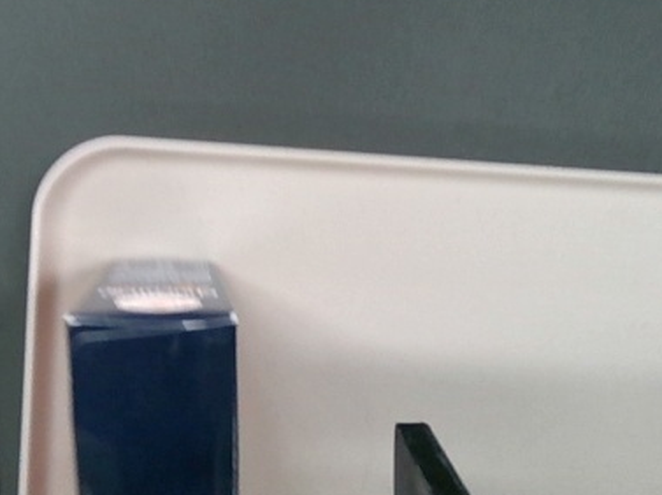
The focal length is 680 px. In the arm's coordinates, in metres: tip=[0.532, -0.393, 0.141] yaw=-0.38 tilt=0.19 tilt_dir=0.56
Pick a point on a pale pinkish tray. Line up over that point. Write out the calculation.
Pale pinkish tray: at (517, 302)
Spot straight below the gripper: (188, 413)
Gap right in the picture ≈ 0.156 m
Gap up in the picture ≈ 0.005 m
Picture right, in the arm's axes = (cos(yaw), sin(yaw)) = (cos(-0.38), sin(-0.38)) = (0.929, -0.371)
Picture up, in the arm's axes = (-sin(yaw), cos(yaw)) = (0.371, 0.929)
Move = gap right × picture right + gap up × picture up = 0.156 × (0.929, -0.371) + 0.005 × (0.371, 0.929) = (0.147, -0.053) m
Goal = tip + move = (0.532, -0.393) + (0.147, -0.053) = (0.679, -0.446) m
Length of the move = √(0.147² + (-0.053)²) = 0.156 m
Lined up to begin with (within 0.02 m)? 0.156 ≥ 0.02, so no
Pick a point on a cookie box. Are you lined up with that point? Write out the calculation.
Cookie box: at (157, 444)
Spot straight below the gripper: (188, 413)
Gap right in the picture ≈ -0.007 m
Gap up in the picture ≈ -0.008 m
Picture right, in the arm's axes = (cos(yaw), sin(yaw)) = (cos(-0.38), sin(-0.38)) = (0.929, -0.371)
Picture up, in the arm's axes = (-sin(yaw), cos(yaw)) = (0.371, 0.929)
Move = gap right × picture right + gap up × picture up = -0.007 × (0.929, -0.371) + (-0.008) × (0.371, 0.929) = (-0.009, -0.005) m
Goal = tip + move = (0.532, -0.393) + (-0.009, -0.005) = (0.523, -0.398) m
Length of the move = √((-0.009)² + (-0.005)²) = 0.010 m
Lined up (within 0.02 m)? 0.010 < 0.02, so yes
